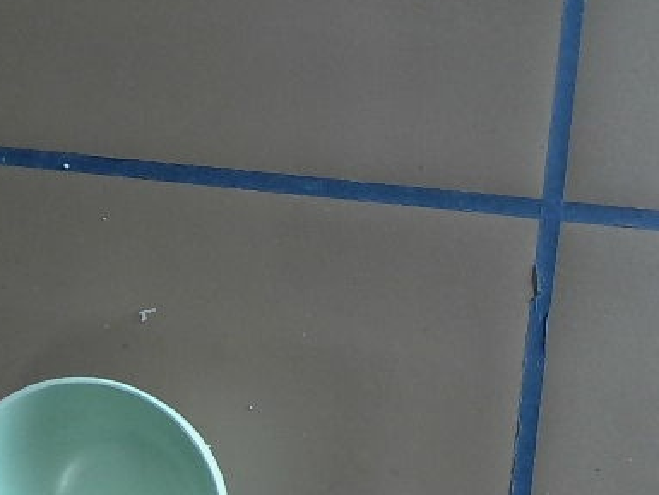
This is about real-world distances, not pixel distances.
As the crow flies, the spot at (x=50, y=208) to the spot at (x=546, y=245) is 10.1 inches.
As the crow flies, the spot at (x=310, y=33) to the spot at (x=16, y=4) is 6.4 inches.
As the crow flies, the spot at (x=293, y=365) to the spot at (x=213, y=242) is 3.0 inches.
The scene depth at the spot at (x=213, y=242) is 16.2 inches.
The z-distance from the camera to the spot at (x=348, y=423) is 15.4 inches.
